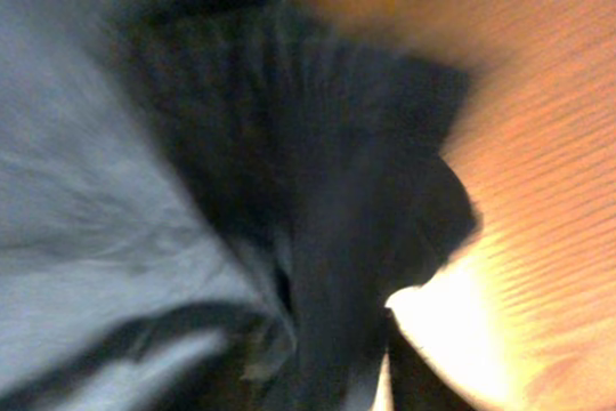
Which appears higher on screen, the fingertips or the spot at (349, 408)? The fingertips.
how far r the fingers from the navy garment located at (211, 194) 7.0 centimeters.
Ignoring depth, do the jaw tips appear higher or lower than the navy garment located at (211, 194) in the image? Lower.
